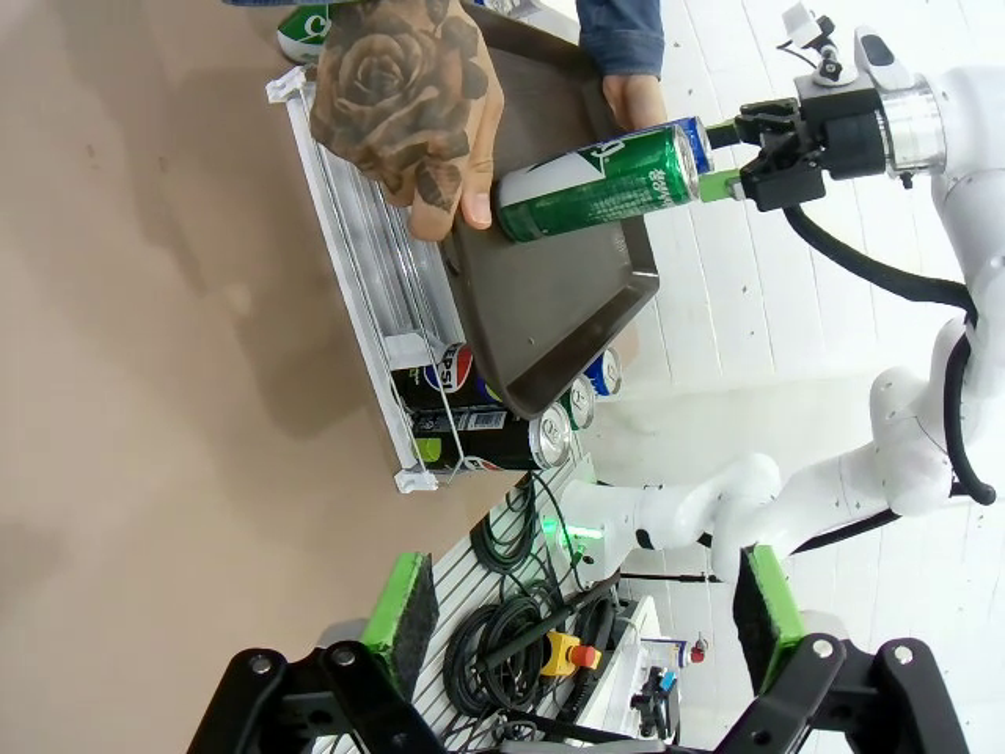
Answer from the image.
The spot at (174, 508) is 0 cm above the tabletop.
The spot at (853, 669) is 37 cm above the tabletop.
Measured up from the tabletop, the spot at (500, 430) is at 11 cm.
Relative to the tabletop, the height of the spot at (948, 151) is 49 cm.
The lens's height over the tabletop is 37 cm.
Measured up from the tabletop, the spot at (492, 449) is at 10 cm.
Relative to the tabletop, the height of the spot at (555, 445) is 14 cm.
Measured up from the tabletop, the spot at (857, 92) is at 42 cm.
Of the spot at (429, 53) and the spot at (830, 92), the spot at (830, 92) is higher.
